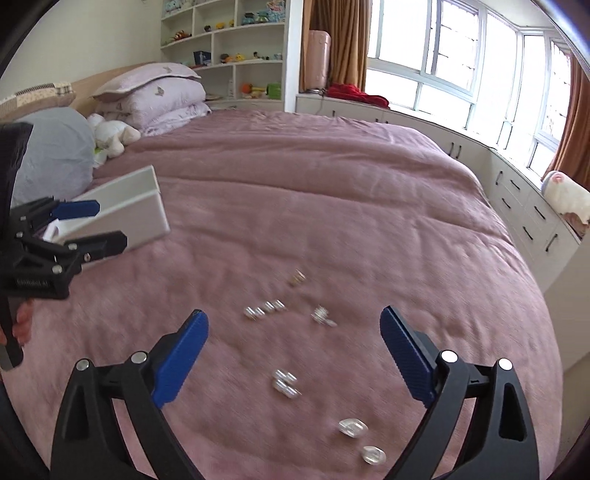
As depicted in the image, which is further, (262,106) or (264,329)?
(262,106)

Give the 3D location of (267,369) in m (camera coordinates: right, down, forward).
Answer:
(-0.031, 0.134, 0.220)

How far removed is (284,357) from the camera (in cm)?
23.2

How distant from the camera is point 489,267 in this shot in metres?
0.329

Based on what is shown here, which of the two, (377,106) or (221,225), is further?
(377,106)

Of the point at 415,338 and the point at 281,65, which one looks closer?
the point at 415,338

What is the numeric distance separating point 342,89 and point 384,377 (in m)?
2.014

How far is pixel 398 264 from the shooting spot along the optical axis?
0.343 metres

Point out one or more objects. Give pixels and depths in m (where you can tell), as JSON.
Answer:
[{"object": "grey cushion", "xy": [51, 158]}, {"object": "box", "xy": [125, 218], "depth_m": 0.320}, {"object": "plush toy", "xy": [110, 136]}, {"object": "mauve bedspread", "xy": [332, 206], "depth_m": 0.454}]

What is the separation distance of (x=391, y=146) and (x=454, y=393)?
74.5cm

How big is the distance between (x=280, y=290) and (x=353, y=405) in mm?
176

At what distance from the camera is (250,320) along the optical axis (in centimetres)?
26.4

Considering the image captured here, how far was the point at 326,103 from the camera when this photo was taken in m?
1.530

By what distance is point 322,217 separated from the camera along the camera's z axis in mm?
424

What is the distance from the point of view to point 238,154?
61.4 cm

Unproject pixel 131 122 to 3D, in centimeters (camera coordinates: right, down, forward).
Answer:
(-83.4, -62.4, 79.8)

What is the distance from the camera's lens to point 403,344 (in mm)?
82

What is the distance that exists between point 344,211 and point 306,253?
0.470 ft
